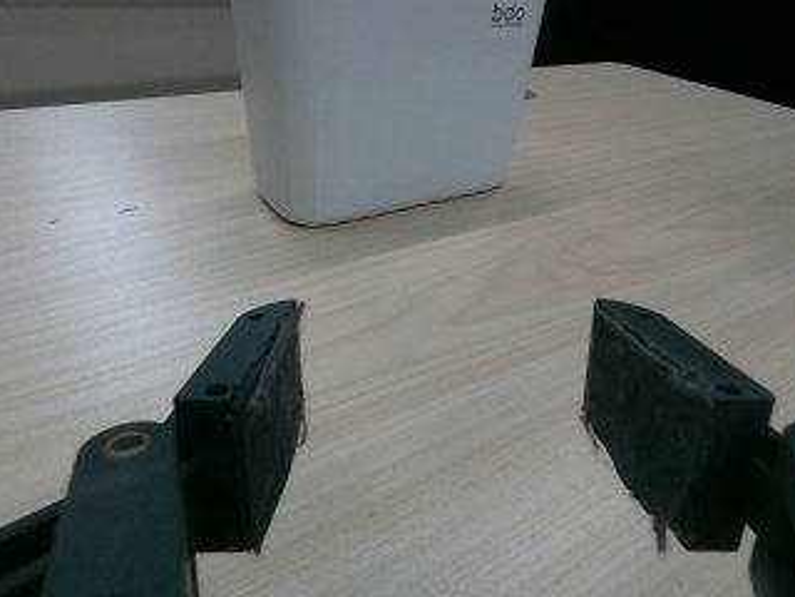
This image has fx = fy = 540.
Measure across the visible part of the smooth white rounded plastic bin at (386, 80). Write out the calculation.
Real size ≈ 13.9 cm
Opposite edges: (247, 113), (517, 113)
Apparent size = 517 - 247 = 270 px
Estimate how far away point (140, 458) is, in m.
0.064
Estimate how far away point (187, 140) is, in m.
0.355
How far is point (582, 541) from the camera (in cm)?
13.9
